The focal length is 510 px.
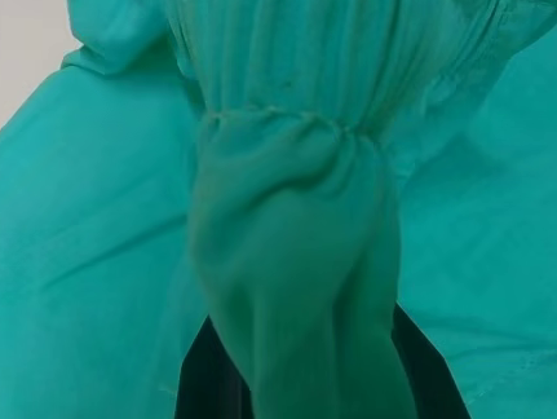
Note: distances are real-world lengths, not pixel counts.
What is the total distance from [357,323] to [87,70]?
117 mm

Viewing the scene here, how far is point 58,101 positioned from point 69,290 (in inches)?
2.16

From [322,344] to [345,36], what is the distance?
38 mm

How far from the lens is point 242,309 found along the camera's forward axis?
62 mm

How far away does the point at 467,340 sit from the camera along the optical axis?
0.417 feet

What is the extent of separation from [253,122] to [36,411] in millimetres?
104

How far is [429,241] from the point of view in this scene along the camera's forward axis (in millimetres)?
130

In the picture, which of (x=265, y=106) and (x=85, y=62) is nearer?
(x=265, y=106)

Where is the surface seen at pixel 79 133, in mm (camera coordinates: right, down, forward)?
(-57, -22, 142)

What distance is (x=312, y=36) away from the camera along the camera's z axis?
0.209 ft

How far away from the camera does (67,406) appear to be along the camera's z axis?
125 mm

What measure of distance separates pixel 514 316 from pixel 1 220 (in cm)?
13.8

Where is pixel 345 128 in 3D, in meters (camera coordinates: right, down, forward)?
(0.009, -0.010, 0.067)

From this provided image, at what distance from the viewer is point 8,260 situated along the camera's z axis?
0.135 meters

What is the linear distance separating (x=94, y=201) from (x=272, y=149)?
92 mm

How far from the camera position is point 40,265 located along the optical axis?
0.135 metres

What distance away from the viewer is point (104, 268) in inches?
5.30

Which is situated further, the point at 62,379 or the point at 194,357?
the point at 62,379

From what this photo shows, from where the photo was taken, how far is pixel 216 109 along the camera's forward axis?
0.221 ft

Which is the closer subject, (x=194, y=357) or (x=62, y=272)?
(x=194, y=357)

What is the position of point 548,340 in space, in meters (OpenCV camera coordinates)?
(0.067, 0.033, 0.130)
